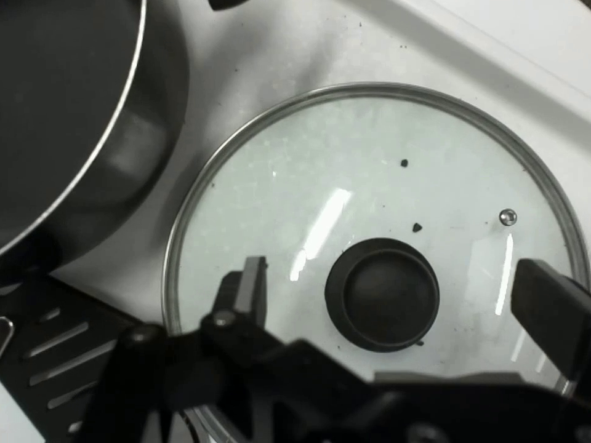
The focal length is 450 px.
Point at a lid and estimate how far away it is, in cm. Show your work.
Location: (374, 185)
Endpoints: (194, 184), (590, 281)
Size in the image = sqrt((590 - 194)**2 + (281 - 184)**2) = 408 px
Real size ~ 24.4 cm
Depth = focal length * real size / size in the image = 450 * 24.4 / 408 = 26.9 cm
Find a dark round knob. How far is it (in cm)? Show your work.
Location: (383, 287)
Endpoints: (325, 295), (438, 295)
Size in the image = 438 - 325 = 113 px
Real size ~ 5.6 cm
Depth = focal length * real size / size in the image = 450 * 5.6 / 113 = 22.3 cm
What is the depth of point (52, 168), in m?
0.287
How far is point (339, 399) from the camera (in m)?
0.083
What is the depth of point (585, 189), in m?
0.273
